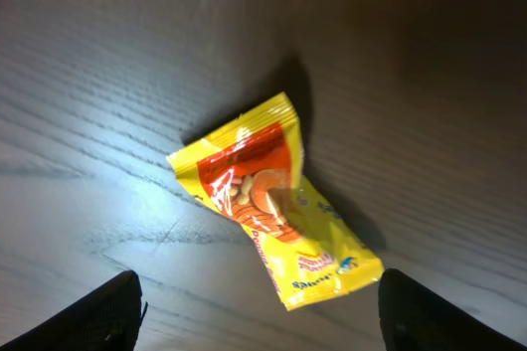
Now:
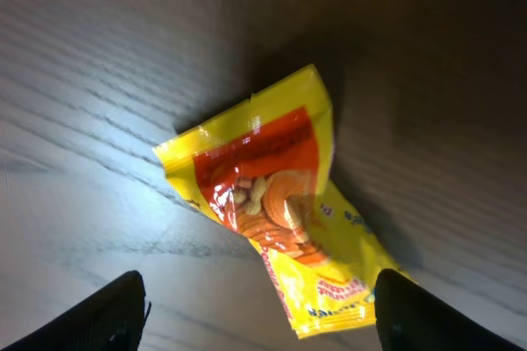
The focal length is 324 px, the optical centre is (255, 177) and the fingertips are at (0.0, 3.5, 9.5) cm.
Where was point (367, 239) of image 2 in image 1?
[336, 222]
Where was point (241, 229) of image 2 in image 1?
[235, 216]
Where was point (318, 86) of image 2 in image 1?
[288, 107]
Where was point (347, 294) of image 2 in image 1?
[320, 266]
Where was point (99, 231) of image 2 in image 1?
[122, 224]
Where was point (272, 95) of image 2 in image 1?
[255, 114]
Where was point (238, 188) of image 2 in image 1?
[231, 184]
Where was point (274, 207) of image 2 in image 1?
[259, 197]
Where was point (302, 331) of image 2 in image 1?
[290, 304]
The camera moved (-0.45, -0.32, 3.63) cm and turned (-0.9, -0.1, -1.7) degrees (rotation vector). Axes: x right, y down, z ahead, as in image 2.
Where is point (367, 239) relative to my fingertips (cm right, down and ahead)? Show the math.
Match in image 1: (336, 222)
Lens distortion: small
Corrected for the turn = (336, 222) rotated by (0.9, 0.1, 1.7) degrees = (335, 219)
Shift in x = 335 − 367 = -32 px
Pixels from centre = 335 − 255 = 80 px
Depth = (focal length × move right − pixels from centre × move ahead) / shift = (324 × (-0.45) − 80 × 3.63) / (-32) = (-145.8 − 290.4) / (-32) = -436.2 / (-32) = 13.6 cm
Right of the camera = (x − centre x) × depth / focal length = (367 − 255) × 13.6 / 324 = 4.7 cm
Down from the camera = (y − centre y) × depth / focal length = (239 − 177) × 13.6 / 324 = 2.6 cm
From the fingertips = (right, down, depth) − fingertips = (4.7, 2.6, 13.6) − (0.0, 3.5, 9.5) = (4.7, -0.9, 4.1) cm
Between the fingers? no
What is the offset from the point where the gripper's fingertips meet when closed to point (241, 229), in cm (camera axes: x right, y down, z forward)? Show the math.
Match in image 1: (235, 216)
Lens distortion: small
Corrected for the turn = (235, 216) rotated by (0.9, 0.1, 1.7) degrees = (235, 210)
Shift in y = 210 − 229 = -19 px
Pixels from centre = 210 − 177 = 33 px
Depth = (focal length × move down − pixels from centre × move ahead) / shift = (324 × (-0.32) − 33 × 3.63) / (-19) = (-103.68 − 119.79) / (-19) = -223.47 / (-19) = 11.8 cm
Right of the camera = (x − centre x) × depth / focal length = (241 − 255) × 11.8 / 324 = -0.5 cm
Down from the camera = (y − centre y) × depth / focal length = (229 − 177) × 11.8 / 324 = 1.9 cm
From the fingertips = (right, down, depth) − fingertips = (-0.5, 1.9, 11.8) − (0.0, 3.5, 9.5) = (-0.5, -1.6, 2.3) cm
Between the fingers? no
